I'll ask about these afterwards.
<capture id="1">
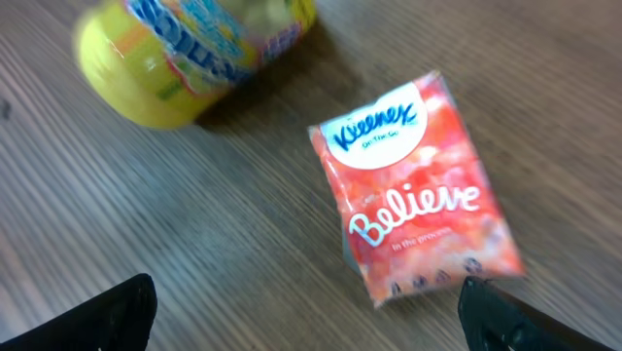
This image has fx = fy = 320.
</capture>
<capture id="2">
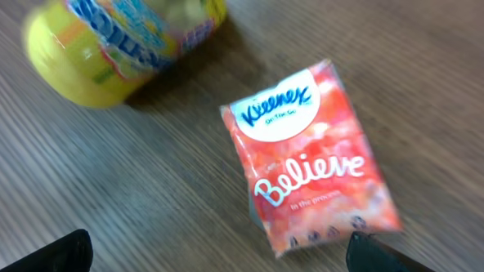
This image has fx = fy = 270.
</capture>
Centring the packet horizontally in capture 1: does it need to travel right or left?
left
